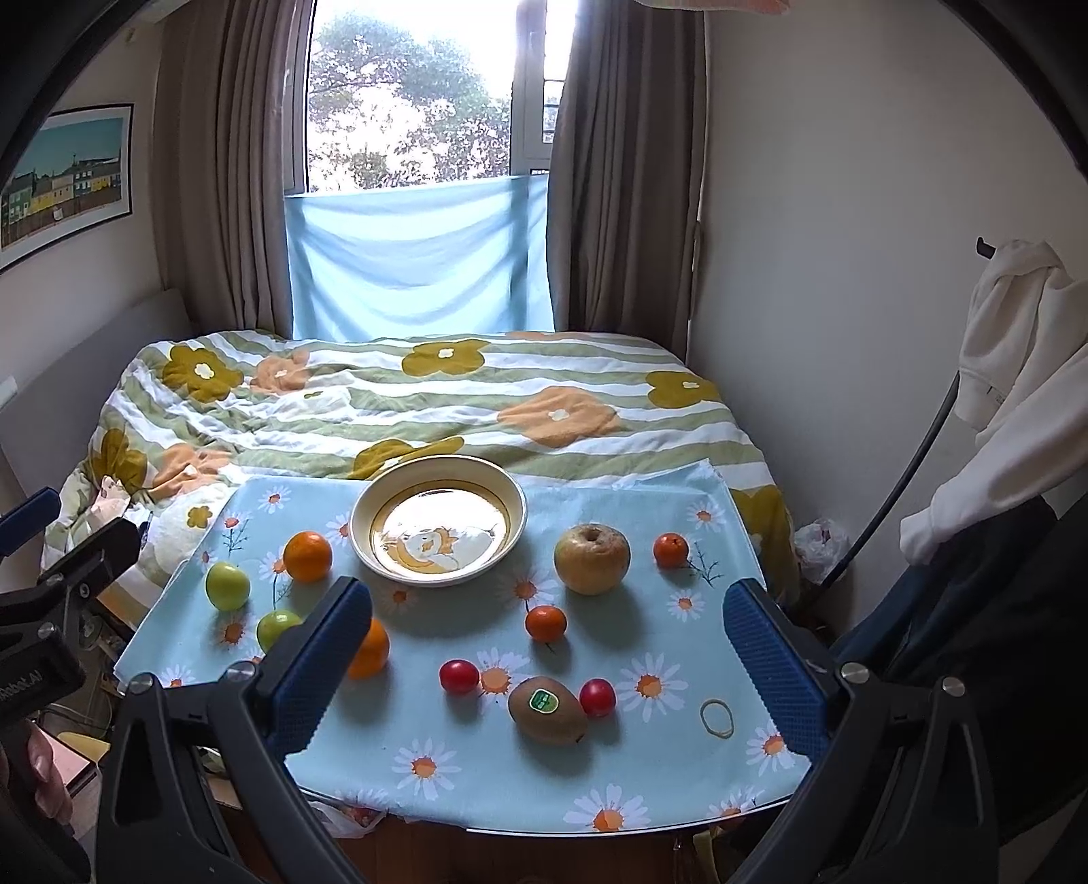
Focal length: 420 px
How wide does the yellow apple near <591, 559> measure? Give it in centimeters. 7.2
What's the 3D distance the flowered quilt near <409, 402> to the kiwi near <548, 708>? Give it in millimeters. 918
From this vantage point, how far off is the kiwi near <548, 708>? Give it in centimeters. 27.2
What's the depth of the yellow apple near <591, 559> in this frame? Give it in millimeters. 365
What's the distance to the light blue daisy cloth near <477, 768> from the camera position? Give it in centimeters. 25.7
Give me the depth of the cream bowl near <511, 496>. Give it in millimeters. 477
